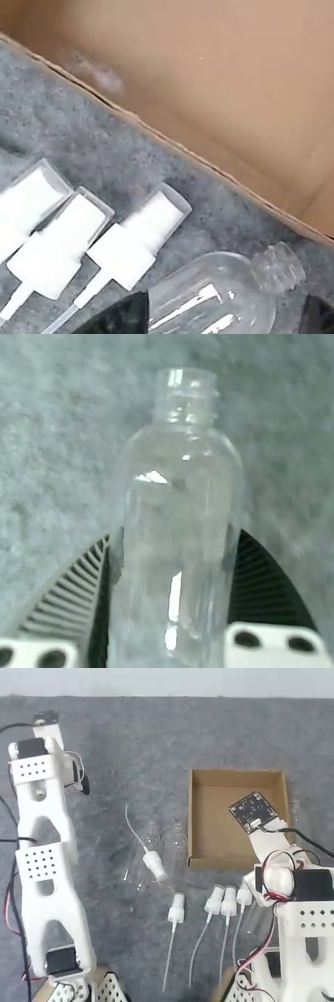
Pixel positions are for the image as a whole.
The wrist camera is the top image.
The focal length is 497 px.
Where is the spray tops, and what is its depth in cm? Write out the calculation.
Location: (51, 247)
Endpoints: (8, 308), (101, 204)
Apparent size = √((101 - 8)² + (308 - 204)²) = 140 px
Physical size ≈ 5.6 cm
Distance from the camera = focal length × physical size / apparent size = 497 × 5.6 / 140 = 19.9 cm
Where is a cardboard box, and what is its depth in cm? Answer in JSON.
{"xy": [227, 54], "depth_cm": 20.6}
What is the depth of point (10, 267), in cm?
19.0
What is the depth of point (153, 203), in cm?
19.9
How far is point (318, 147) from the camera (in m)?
0.218
